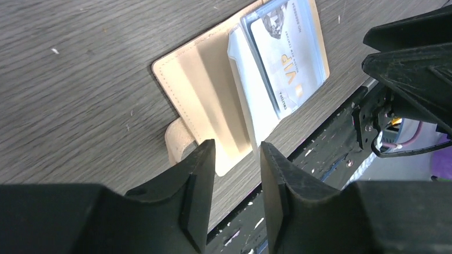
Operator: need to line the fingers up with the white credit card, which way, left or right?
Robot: right
